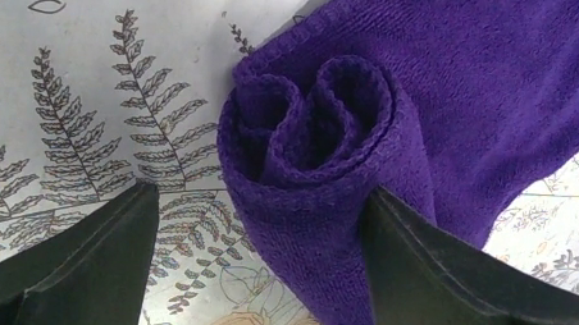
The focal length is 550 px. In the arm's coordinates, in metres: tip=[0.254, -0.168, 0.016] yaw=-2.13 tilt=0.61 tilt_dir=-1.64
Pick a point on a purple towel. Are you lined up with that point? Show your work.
Purple towel: pixel (456, 73)
Going straight down, the gripper lands at: (255, 195)
Error right in the picture ≈ 0.081 m
Error up in the picture ≈ 0.012 m
Picture right, in the arm's axes = (cos(yaw), sin(yaw)) = (cos(-2.13), sin(-2.13)) = (-0.531, -0.848)
Picture up, in the arm's axes = (-sin(yaw), cos(yaw)) = (0.848, -0.531)
Move = error right × picture right + error up × picture up = 0.081 × (-0.531, -0.848) + 0.012 × (0.848, -0.531) = (-0.033, -0.075) m
Target = tip + move = (0.254, -0.168) + (-0.033, -0.075) = (0.221, -0.243) m
Length of the move = √((-0.033)² + (-0.075)²) = 0.082 m
Lined up (within 0.02 m)? 0.082 ≥ 0.02, so no
